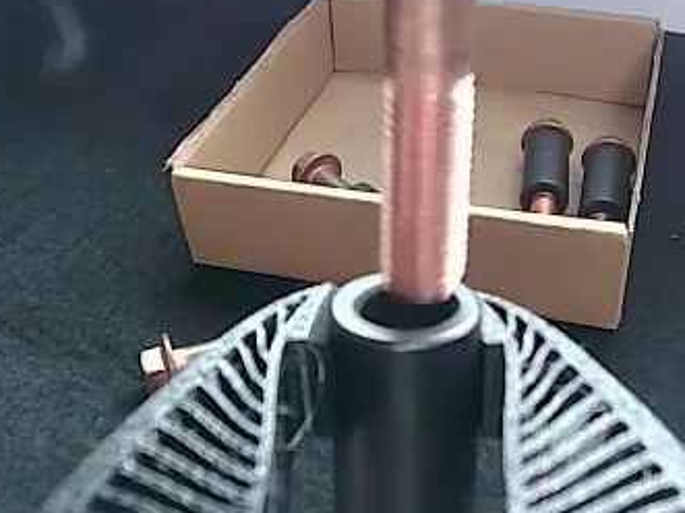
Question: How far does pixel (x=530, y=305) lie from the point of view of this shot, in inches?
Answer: From where the picture was taken, pixel (x=530, y=305) is about 12.4 inches away.

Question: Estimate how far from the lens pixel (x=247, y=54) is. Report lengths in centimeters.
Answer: From the viewpoint of this photo, pixel (x=247, y=54) is 48.0 centimeters away.

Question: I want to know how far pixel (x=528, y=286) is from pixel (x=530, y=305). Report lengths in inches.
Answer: From pixel (x=528, y=286) to pixel (x=530, y=305) it is 0.4 inches.

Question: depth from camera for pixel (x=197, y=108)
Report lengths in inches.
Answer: Measured from the camera, pixel (x=197, y=108) is 17.4 inches away.

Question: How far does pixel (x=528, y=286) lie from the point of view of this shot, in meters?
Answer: In this image, the depth of pixel (x=528, y=286) is roughly 0.309 meters.

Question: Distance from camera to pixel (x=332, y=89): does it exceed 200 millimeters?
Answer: Yep.

